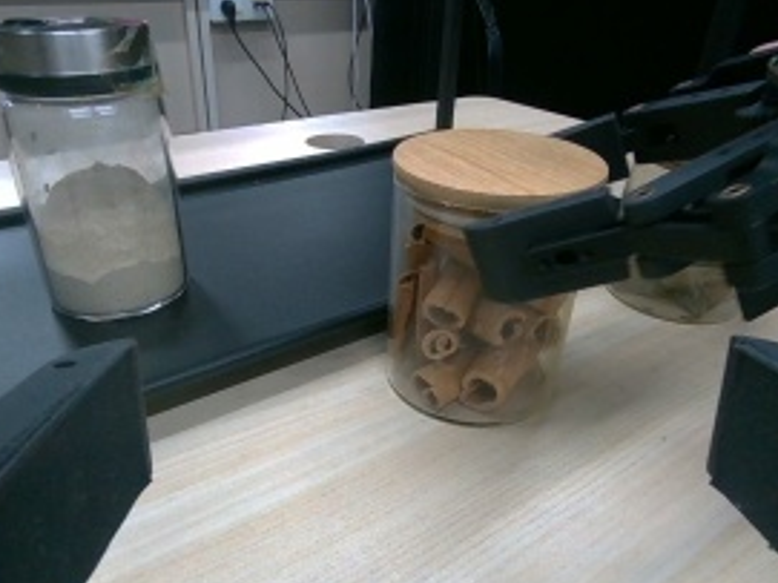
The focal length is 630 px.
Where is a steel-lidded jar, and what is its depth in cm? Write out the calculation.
Position in the image: (73, 64)
Endpoints: (16, 178), (166, 149)
Apparent size = sqrt((166 - 16)^2 + (178 - 149)^2) = 153 px
True size: about 5.7 cm
Depth = focal length * true size / apparent size = 630 * 5.7 / 153 = 23.5 cm
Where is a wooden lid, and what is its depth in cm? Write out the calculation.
Position in the image: (466, 168)
Endpoints: (397, 170), (607, 170)
Apparent size = 607 - 397 = 210 px
True size: about 6.8 cm
Depth = focal length * true size / apparent size = 630 * 6.8 / 210 = 20.4 cm
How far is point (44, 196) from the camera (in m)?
0.24
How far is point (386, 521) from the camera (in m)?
0.18
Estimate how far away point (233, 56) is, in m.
1.70
